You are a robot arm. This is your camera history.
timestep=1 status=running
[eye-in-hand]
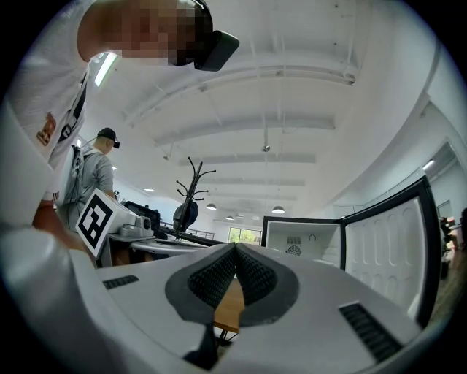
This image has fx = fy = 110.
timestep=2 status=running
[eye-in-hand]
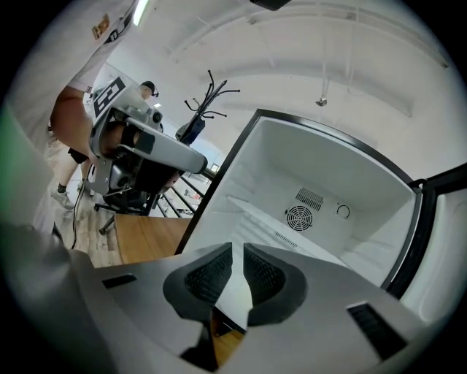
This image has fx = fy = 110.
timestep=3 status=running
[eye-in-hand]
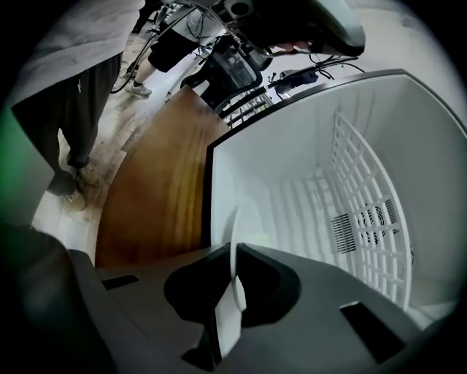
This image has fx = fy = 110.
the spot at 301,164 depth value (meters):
0.2
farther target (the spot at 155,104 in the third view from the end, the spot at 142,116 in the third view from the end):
spot at 142,116 in the third view from the end
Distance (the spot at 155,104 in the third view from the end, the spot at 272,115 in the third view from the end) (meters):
3.2
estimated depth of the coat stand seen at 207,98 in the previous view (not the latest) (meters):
0.7
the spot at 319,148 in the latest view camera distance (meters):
0.2
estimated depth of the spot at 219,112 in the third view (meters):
0.8
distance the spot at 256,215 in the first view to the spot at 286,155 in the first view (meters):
4.0
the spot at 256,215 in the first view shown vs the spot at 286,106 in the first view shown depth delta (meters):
4.2
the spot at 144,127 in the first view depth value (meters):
3.1
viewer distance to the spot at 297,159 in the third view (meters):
0.2
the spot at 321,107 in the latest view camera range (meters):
0.1
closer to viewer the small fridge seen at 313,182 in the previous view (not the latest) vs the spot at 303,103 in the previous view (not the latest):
small fridge seen at 313,182 in the previous view (not the latest)
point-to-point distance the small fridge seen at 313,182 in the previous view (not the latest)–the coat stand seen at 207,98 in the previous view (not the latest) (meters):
0.9
